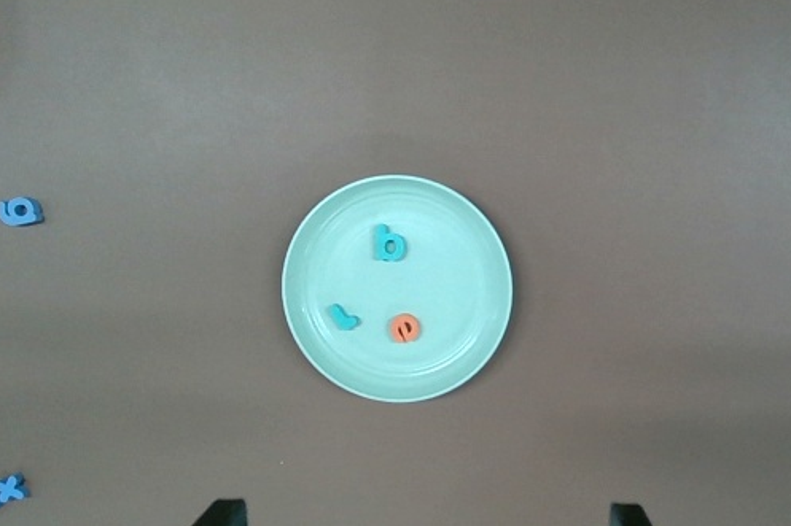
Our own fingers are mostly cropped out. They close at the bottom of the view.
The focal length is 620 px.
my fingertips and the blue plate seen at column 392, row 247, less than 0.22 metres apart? No.
